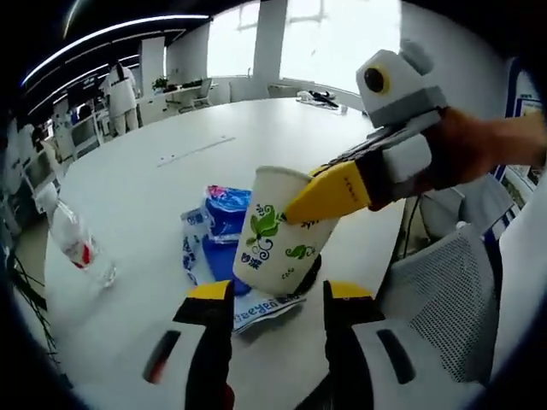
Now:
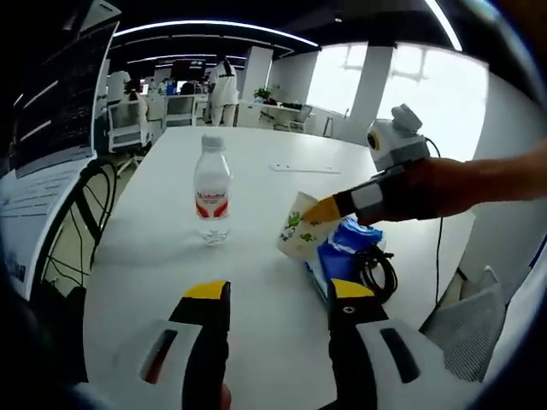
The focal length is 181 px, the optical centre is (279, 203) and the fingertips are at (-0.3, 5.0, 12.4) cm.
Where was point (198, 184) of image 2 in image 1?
[57, 241]
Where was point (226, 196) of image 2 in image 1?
[82, 240]
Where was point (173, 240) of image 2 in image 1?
[83, 295]
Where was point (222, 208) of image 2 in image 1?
[87, 252]
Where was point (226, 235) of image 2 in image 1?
[113, 270]
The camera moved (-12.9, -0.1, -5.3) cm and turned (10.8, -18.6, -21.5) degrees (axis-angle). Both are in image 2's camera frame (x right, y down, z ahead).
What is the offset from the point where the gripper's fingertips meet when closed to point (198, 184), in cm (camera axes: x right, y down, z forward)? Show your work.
Same point in image 1: (57, 241)
Lens distortion: too large to triangulate
Depth by eye: about 21.2 cm
Right of the camera: about -10.2 cm
Down from the camera: about -2.5 cm
From the fingertips = (right, down, depth) - fingertips = (-10.2, -2.5, 21.2) - (-0.3, 5.0, 12.4) = (-9.9, -7.5, 8.8) cm
Between the fingers? no
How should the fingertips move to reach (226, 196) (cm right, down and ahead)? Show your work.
Same point in image 1: (82, 240)
Lens distortion: too large to triangulate
Depth by eye: about 23.9 cm
Right of the camera = (x - centre x) * depth / focal length = (226 - 279) * 23.9 / 181 = -7.0 cm
Down from the camera = (y - centre y) * depth / focal length = (196 - 203) * 23.9 / 181 = -0.9 cm
From the fingertips = (right, down, depth) - fingertips = (-7.0, -0.9, 23.9) - (-0.3, 5.0, 12.4) = (-6.7, -5.9, 11.5) cm
Between the fingers? no
